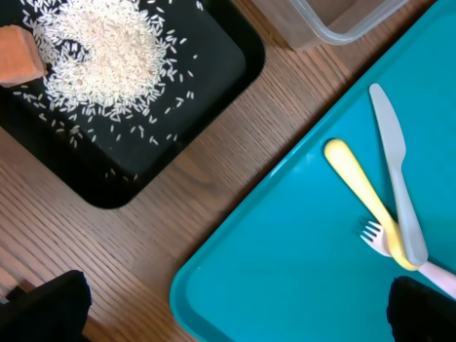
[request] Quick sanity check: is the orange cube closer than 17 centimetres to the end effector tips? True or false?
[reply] False
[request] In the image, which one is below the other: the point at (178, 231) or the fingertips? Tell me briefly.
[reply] The fingertips appear below the point at (178, 231) in the image.
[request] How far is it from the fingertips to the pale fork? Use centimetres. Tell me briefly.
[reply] The pale fork lies roughly 34.2 centimetres from the fingertips.
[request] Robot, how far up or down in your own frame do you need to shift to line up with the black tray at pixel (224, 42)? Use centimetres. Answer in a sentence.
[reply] In the wrist camera image, the vertical offset of the black tray from the gripper's pointing line is 5.6 centimetres up.
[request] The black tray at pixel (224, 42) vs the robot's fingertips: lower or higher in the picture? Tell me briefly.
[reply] In the picture, the black tray at pixel (224, 42) appears higher than the robot's fingertips.
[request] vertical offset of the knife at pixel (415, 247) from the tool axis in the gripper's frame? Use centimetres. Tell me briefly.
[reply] The gripper should go 12.9 centimetres down.
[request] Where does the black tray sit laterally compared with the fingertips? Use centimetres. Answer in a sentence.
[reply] The left/right gap between the gripper fingers and the black tray measures 1.3 centimetres to the left.
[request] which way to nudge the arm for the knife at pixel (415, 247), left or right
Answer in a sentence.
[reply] To bring the tool in line with the knife at pixel (415, 247), nudge it right.
